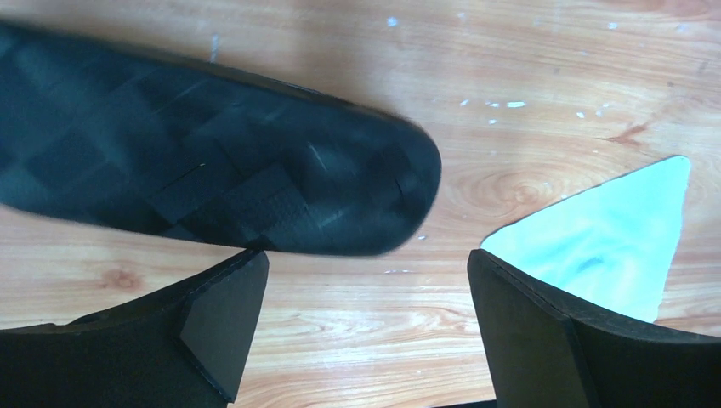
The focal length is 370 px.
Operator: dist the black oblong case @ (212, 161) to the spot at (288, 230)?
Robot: 3.9 cm.
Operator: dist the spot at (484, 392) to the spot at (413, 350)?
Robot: 8.1 cm.
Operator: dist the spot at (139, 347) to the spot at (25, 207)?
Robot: 10.5 cm.
